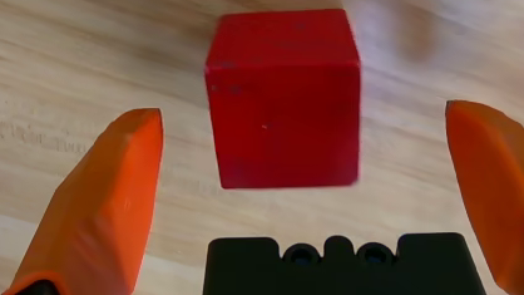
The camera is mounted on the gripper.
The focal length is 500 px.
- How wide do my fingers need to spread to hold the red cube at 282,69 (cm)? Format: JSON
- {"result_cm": 3.8}
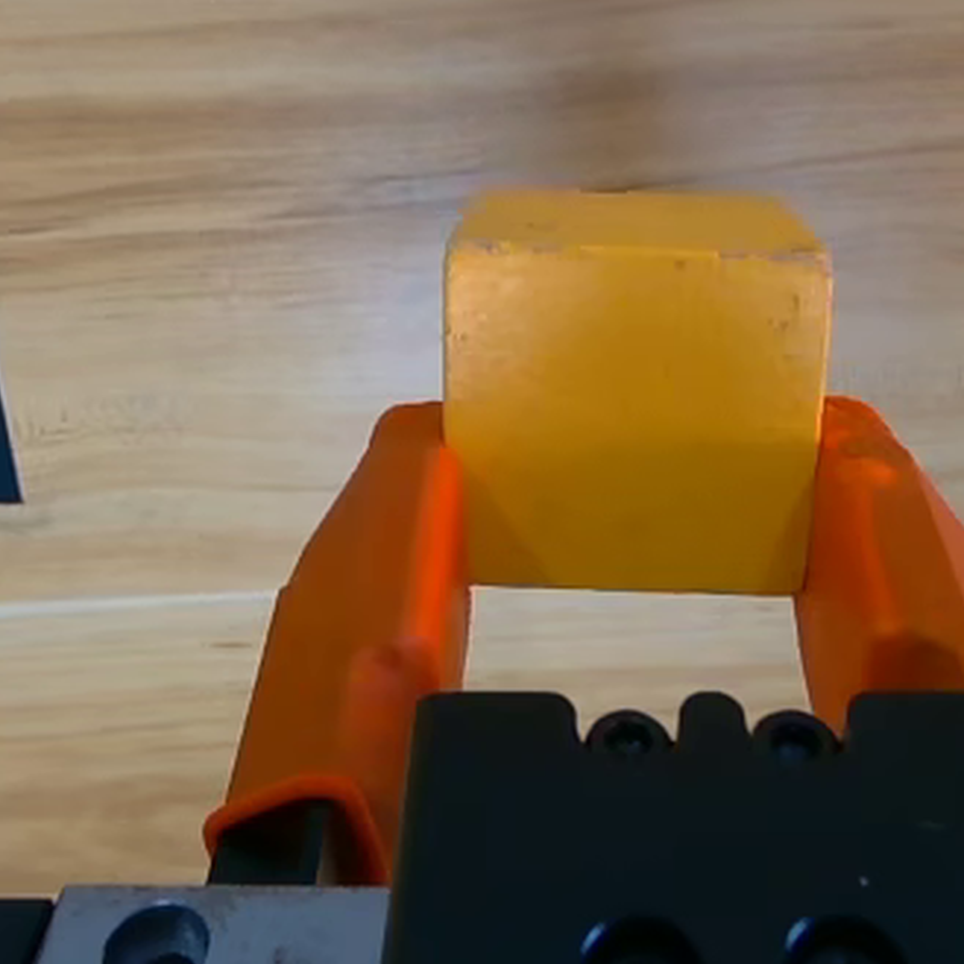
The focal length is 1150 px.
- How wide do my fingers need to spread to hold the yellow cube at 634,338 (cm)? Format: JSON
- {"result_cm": 4.1}
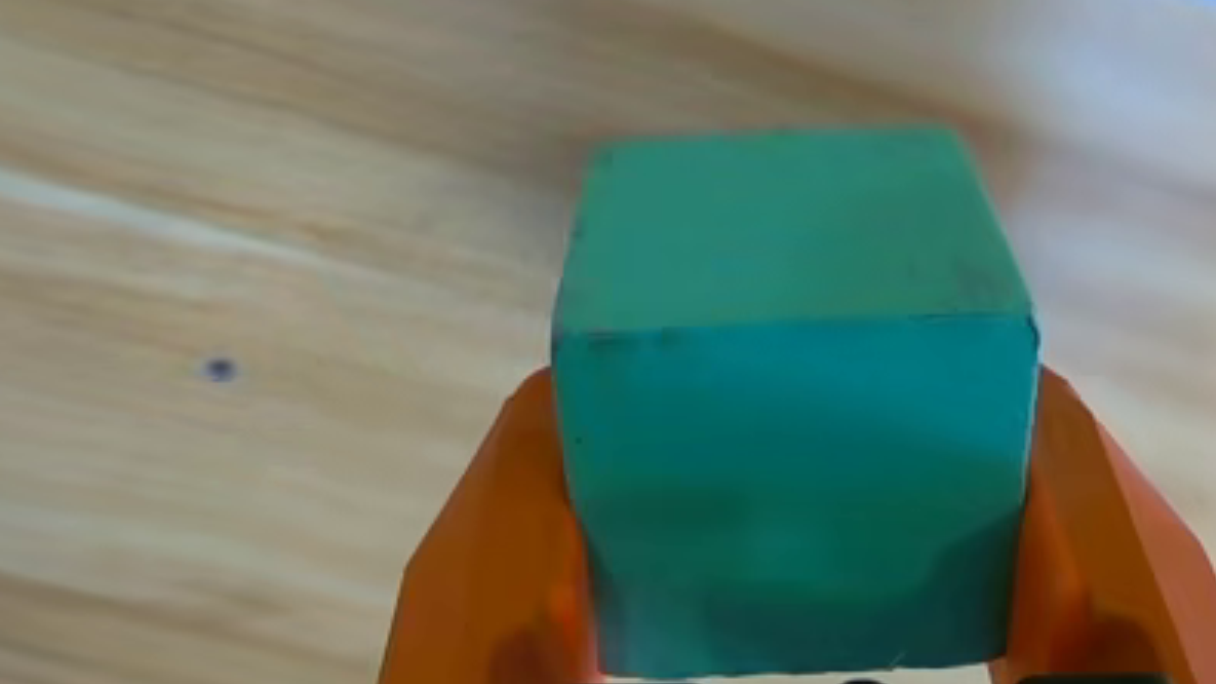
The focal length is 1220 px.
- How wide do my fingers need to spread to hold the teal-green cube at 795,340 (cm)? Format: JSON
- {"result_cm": 4.1}
